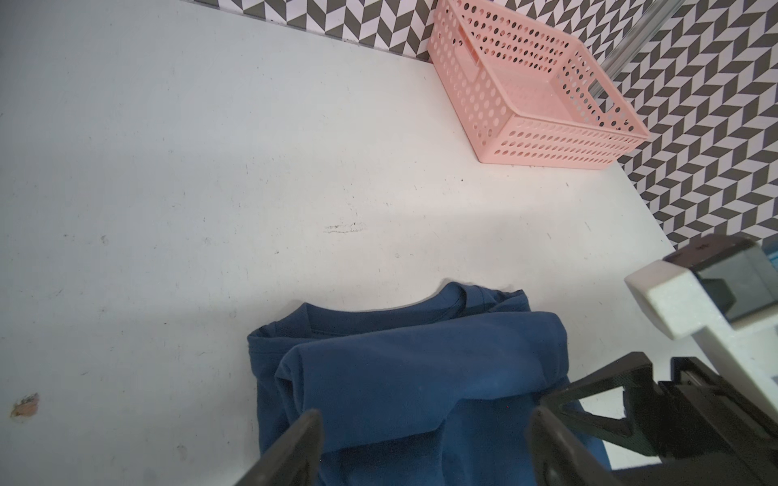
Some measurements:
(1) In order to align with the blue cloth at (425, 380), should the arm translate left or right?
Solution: Right, judging by the image.
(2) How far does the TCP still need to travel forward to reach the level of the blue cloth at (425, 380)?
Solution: About 61 mm along the axis.
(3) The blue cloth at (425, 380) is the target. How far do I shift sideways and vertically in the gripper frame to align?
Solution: Go 12 mm right and 58 mm down.
